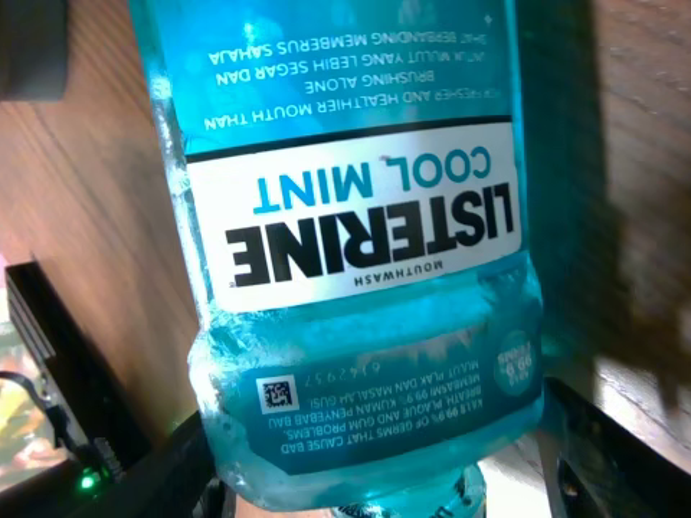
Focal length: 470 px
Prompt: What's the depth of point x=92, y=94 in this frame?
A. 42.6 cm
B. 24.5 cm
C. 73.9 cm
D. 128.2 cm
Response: B. 24.5 cm

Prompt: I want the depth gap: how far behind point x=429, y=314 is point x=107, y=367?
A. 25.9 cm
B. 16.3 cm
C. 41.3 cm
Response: A. 25.9 cm

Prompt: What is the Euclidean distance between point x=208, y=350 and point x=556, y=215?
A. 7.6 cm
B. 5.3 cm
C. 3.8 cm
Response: A. 7.6 cm

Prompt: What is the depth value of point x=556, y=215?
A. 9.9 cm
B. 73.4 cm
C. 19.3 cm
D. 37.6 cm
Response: A. 9.9 cm

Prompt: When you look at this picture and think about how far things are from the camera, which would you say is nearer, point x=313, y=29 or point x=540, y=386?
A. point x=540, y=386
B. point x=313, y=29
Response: B. point x=313, y=29

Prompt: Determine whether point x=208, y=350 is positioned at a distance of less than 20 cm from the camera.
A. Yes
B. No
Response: A. Yes

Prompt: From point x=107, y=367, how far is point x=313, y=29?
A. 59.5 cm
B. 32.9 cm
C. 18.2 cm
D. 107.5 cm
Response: B. 32.9 cm

